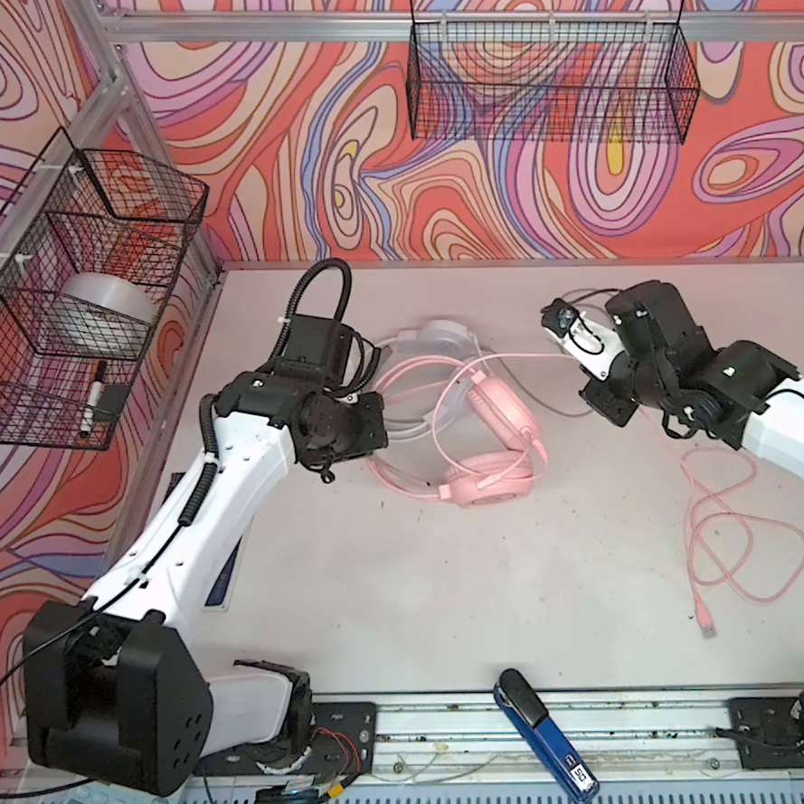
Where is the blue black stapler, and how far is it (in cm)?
(567, 764), 69.3 cm
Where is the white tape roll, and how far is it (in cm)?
(89, 311), 71.1 cm
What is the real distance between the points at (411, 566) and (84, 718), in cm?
49.2
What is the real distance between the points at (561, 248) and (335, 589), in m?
0.719
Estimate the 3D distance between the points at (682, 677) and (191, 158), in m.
1.055
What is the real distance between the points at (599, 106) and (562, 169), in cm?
13.0
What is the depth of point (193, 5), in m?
0.921
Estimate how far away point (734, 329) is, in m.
1.147
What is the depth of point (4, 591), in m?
0.742
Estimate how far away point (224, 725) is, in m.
0.535
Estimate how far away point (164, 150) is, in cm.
106.4
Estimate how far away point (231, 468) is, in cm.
50.6
